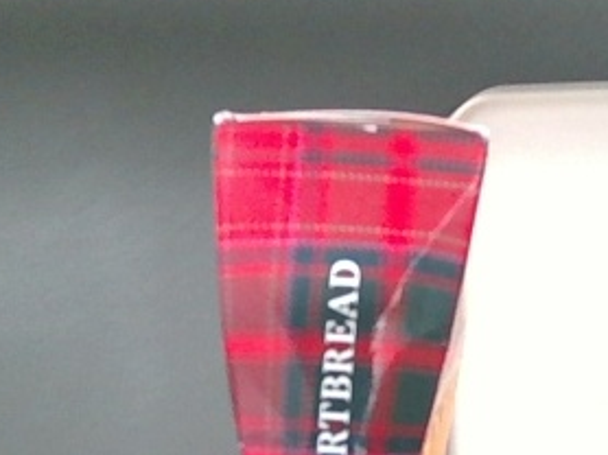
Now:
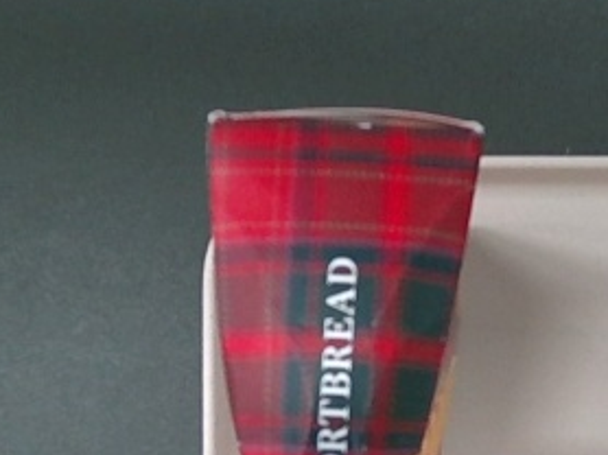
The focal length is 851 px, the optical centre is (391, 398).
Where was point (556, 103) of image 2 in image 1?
[606, 60]
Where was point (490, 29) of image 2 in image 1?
[571, 19]
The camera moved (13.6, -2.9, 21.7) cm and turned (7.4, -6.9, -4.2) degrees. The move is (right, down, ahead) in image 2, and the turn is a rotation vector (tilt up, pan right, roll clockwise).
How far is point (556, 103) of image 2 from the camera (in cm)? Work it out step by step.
In image 1: (606, 60)
Lens distortion: small
With the camera's turn undone = (606, 60) rotated by (-7.4, 6.9, 4.2) degrees = (728, 191)
Parallax in x = 728 - 556 = 172 px
Pixels from centre = 728 - 391 = 337 px
Depth = (focal length × move right - pixels from centre × move ahead) / parallax = (851 × 13.6 - 337 × 21.7) / 172 = (11573.6 - 7312.9) / 172 = 4260.7 / 172 = 24.8 cm
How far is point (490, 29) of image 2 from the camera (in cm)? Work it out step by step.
In image 1: (571, 19)
Lens distortion: small
With the camera's turn undone = (571, 19) rotated by (-7.4, 6.9, 4.2) degrees = (694, 151)
Parallax in x = 694 - 490 = 204 px
Pixels from centre = 694 - 391 = 303 px
Depth = (focal length × move right - pixels from centre × move ahead) / parallax = (851 × 13.6 - 303 × 21.7) / 204 = (11573.6 - 6575.1) / 204 = 4998.5 / 204 = 24.5 cm
